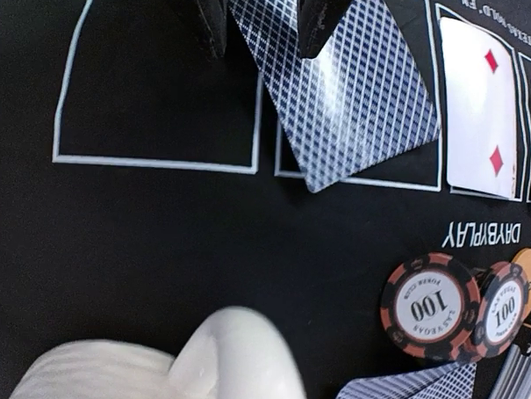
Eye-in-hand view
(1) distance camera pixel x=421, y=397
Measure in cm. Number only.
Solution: 10.9
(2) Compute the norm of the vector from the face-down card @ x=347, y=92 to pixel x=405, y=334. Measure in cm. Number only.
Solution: 9.1
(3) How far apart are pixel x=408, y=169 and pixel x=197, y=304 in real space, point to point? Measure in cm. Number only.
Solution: 9.3
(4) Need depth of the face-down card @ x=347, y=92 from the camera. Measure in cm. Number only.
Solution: 9.3
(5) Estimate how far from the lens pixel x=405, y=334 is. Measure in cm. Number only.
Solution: 9.7
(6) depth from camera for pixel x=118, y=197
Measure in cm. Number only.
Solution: 8.8
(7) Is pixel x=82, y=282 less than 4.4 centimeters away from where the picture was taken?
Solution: No
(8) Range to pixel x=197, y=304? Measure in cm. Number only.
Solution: 9.5
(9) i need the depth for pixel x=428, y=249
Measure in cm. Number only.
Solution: 11.2
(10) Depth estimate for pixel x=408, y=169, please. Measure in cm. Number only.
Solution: 10.8
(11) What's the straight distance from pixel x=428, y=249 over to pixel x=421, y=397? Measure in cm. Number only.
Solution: 7.5
